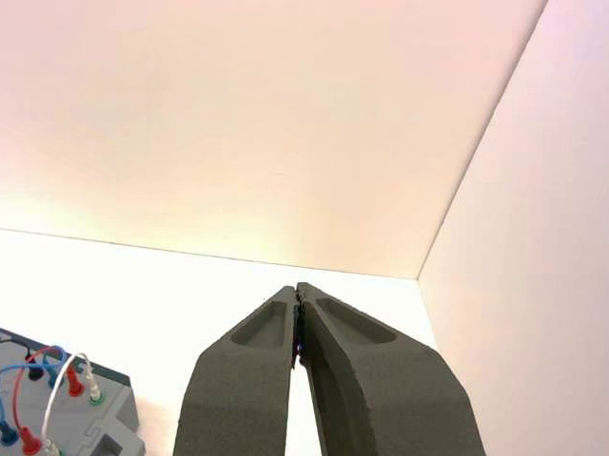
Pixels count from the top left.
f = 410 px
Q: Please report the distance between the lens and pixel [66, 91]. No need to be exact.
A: 51 centimetres.
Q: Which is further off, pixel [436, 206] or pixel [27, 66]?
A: Pixel [436, 206].
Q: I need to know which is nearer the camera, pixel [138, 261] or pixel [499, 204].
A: Pixel [499, 204].
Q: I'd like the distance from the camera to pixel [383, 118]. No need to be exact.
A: 53 centimetres.
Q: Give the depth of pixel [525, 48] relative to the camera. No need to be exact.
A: 48 centimetres.
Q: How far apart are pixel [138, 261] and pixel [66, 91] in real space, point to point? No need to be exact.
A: 27 centimetres.
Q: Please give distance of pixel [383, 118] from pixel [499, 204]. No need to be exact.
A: 18 centimetres.
